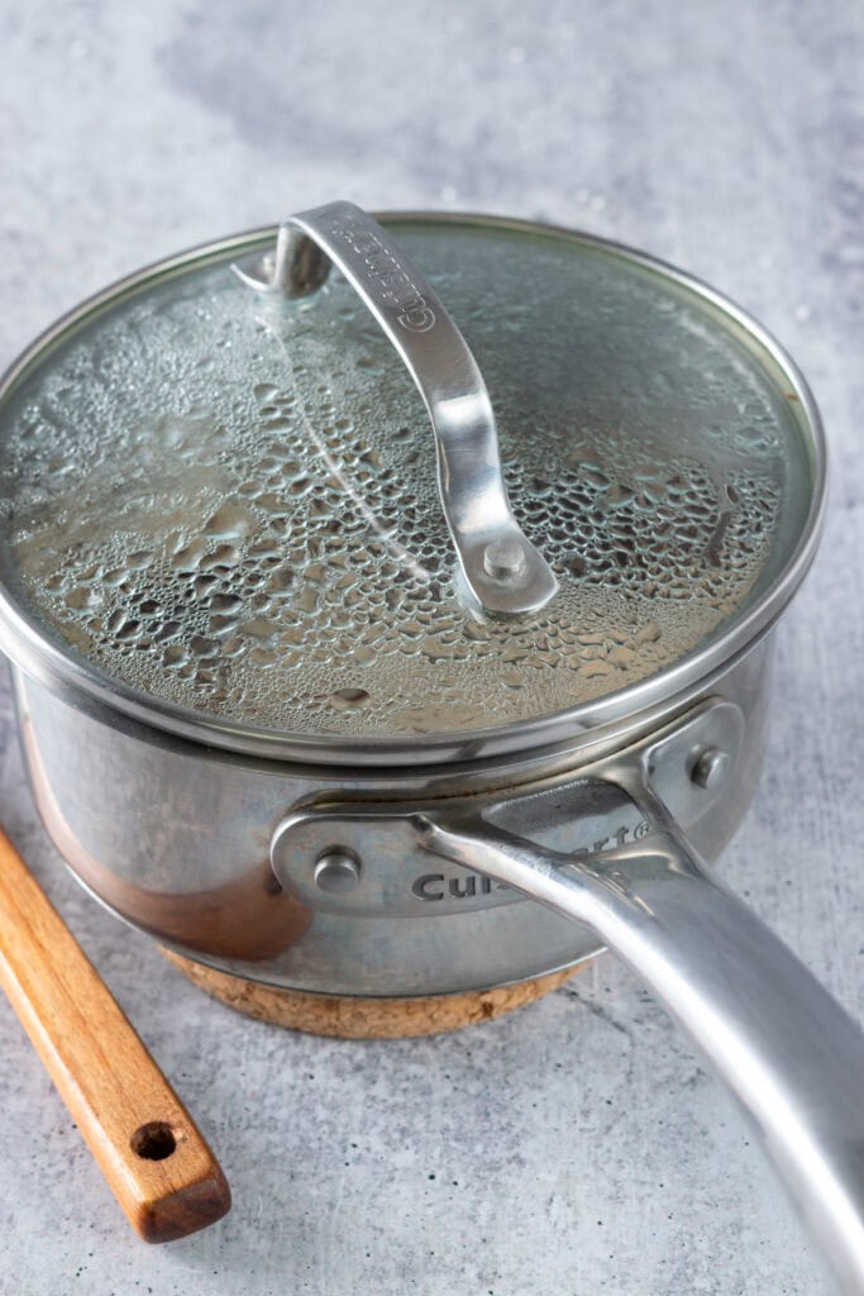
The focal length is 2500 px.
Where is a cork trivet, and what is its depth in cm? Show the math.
Location: (364, 1011)
Endpoints: (166, 957), (562, 984)
Apparent span = √((562 - 166)² + (984 - 957)²) = 397 px
Real span ≈ 9.8 cm
Distance = focal length · real span / apparent span = 2500 · 9.8 / 397 = 61.7 cm
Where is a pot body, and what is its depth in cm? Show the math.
Location: (282, 935)
Endpoints: (55, 843), (734, 832)
Apparent span = √((734 - 55)² + (843 - 832)²) = 679 px
Real span ≈ 15.3 cm
Distance = focal length · real span / apparent span = 2500 · 15.3 / 679 = 56.3 cm
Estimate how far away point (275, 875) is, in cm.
54.9
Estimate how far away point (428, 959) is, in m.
0.566
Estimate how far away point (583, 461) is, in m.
0.582
